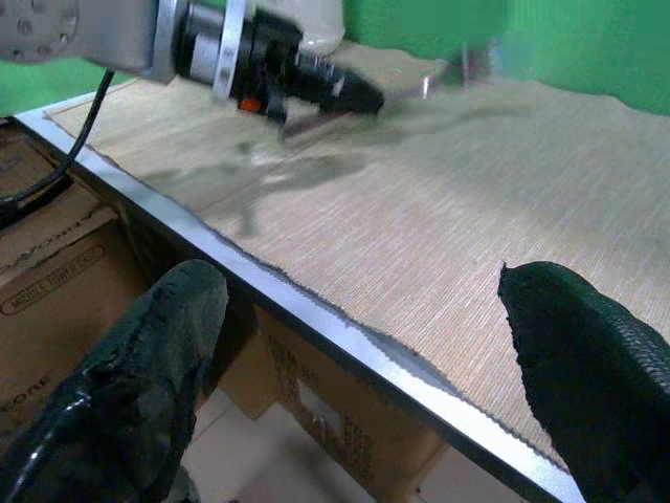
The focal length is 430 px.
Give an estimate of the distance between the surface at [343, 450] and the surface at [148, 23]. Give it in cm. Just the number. 69.5
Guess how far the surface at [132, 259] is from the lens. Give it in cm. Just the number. 60.4
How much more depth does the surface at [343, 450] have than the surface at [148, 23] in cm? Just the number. 50.6
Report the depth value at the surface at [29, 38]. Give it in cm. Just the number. 19.7
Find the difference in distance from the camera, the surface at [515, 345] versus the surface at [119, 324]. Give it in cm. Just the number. 2.8
